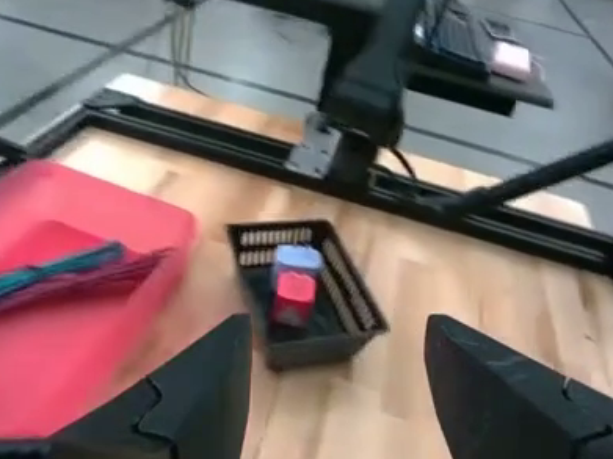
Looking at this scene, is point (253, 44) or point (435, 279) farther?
point (253, 44)

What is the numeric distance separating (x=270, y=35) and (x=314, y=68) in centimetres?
53.6

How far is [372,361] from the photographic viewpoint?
0.470 m

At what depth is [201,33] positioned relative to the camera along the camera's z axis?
3.282 meters

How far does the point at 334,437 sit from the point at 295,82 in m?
2.759

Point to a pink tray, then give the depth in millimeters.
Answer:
(8,345), 405 millimeters

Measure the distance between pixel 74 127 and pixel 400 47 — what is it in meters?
0.424

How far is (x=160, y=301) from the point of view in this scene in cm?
46.5

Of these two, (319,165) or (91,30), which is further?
(91,30)

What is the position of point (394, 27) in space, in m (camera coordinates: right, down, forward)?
(0.097, -0.225, 0.574)

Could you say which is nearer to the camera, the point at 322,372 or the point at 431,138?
the point at 322,372

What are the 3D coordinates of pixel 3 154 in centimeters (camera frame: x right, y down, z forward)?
(-34.0, -8.5, 56.3)

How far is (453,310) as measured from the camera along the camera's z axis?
54.7 centimetres

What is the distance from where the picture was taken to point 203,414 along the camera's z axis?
67mm

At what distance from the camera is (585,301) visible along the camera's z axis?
0.606m

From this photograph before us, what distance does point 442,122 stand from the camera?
286.8 centimetres

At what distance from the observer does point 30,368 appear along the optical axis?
1.289 ft

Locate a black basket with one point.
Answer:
(347, 329)

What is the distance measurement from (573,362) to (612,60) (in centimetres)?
449.4
